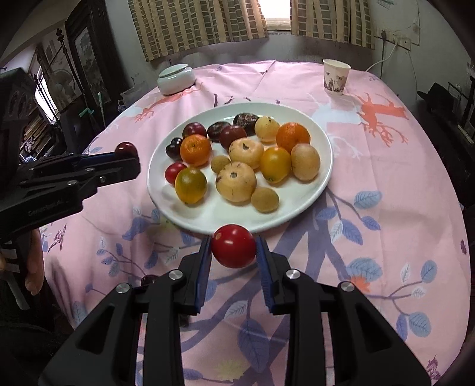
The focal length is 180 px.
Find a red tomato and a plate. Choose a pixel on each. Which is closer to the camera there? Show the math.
Red tomato: pixel (233, 246), depth ≈ 11.1 cm
Plate: pixel (213, 212), depth ≈ 20.9 cm
Comparison: 11.1 < 20.9
Closer to the camera: red tomato
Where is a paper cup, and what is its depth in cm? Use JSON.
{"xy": [337, 71], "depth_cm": 30.2}
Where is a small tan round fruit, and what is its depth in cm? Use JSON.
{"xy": [305, 158], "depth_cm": 18.6}
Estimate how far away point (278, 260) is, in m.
0.087
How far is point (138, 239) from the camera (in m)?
0.209
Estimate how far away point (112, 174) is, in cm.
11.8
